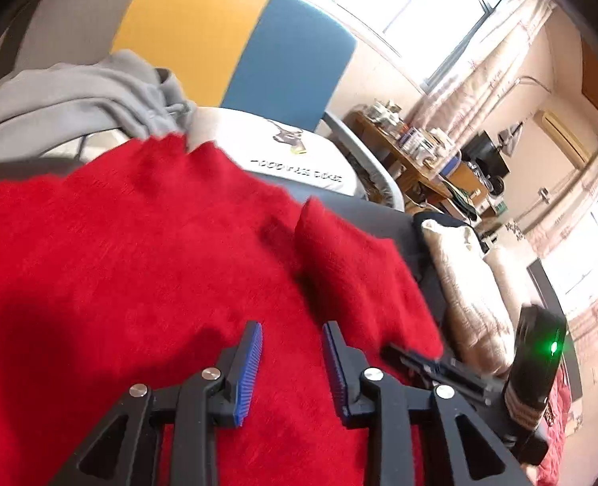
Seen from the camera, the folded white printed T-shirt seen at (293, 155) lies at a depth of fifty-seven centimetres.
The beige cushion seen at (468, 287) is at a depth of thirty-one centimetres.
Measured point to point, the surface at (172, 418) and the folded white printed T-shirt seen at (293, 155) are fifty-eight centimetres apart.
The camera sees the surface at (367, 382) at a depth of seven centimetres.
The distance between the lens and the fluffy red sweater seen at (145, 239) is fourteen centimetres.
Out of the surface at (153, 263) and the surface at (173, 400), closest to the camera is the surface at (173, 400).
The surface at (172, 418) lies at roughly six centimetres from the camera.
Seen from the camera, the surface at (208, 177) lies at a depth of twenty-two centimetres.
